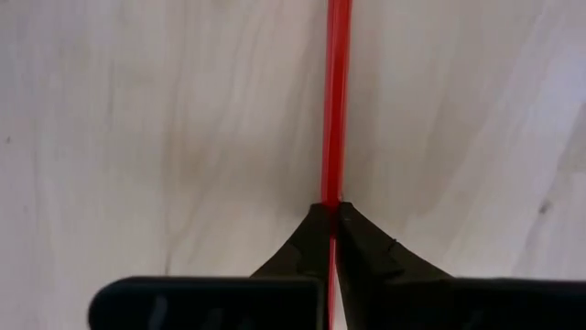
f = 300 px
Camera-to-point (85, 271) range, in centimeters?
11.2 centimetres
How far does the camera sit from point (550, 203), in centimeters?
9.2 centimetres
Point (247, 258) is how far from the camera, in centimeters?
10.5 centimetres
What distance separates point (232, 87) from the camera, in centimeters?
8.9 centimetres
What's the depth to point (461, 121), in centimeters?
8.7 centimetres
Point (247, 258) to point (85, 271), how far, in centimeters?
6.4 centimetres
Could you estimate how far point (439, 99) is from the camera, in centimeters?
8.5 centimetres
